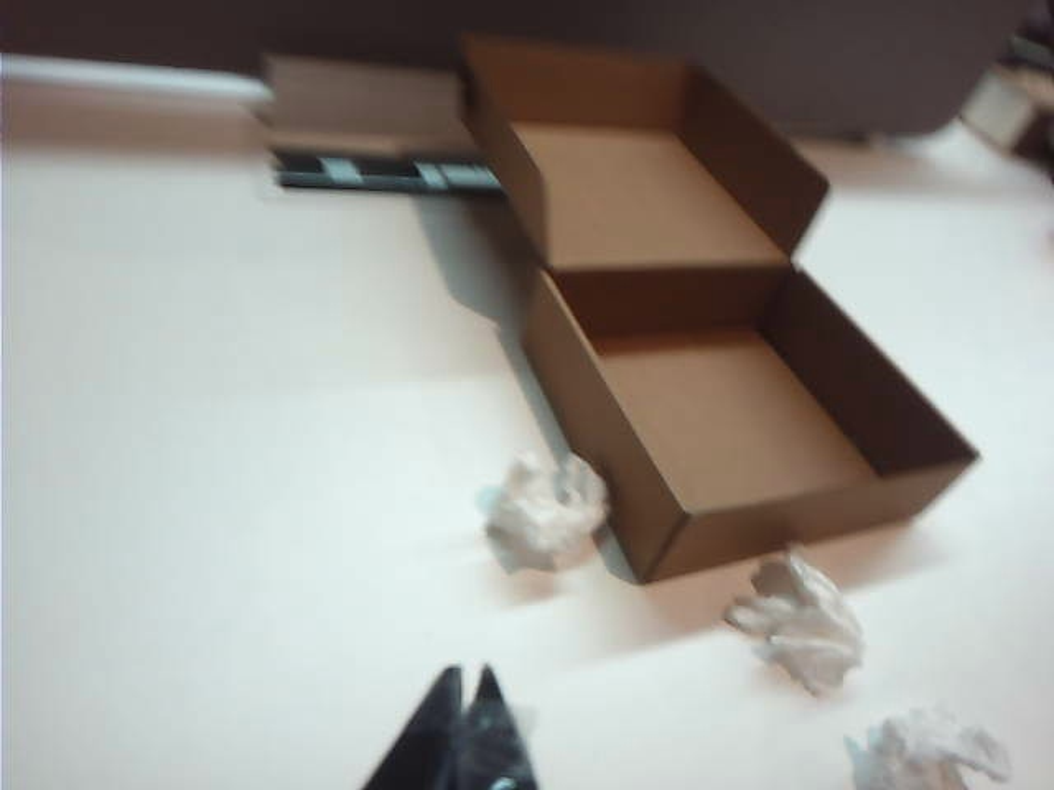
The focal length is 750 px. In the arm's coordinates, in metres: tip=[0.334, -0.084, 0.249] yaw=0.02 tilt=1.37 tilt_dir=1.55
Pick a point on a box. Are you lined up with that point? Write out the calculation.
Box: pixel (745, 423)
Going straight down, the gripper lands: below the picture
Error right in the picture ≈ 0.184 m
Error up in the picture ≈ 0.311 m
Picture right, in the arm's axes = (cos(yaw), sin(yaw)) = (cos(0.02), sin(0.02)) = (1.000, 0.020)
Picture up, in the arm's axes = (-sin(yaw), cos(yaw)) = (-0.020, 1.000)
Move = error right × picture right + error up × picture up = 0.184 × (1.000, 0.020) + 0.311 × (-0.020, 1.000) = (0.178, 0.315) m
Target = tip + move = (0.334, -0.084) + (0.178, 0.315) = (0.512, 0.231) m
Length of the move = √(0.178² + 0.315²) = 0.362 m
Lined up (within 0.02 m)? 0.362 ≥ 0.02, so no
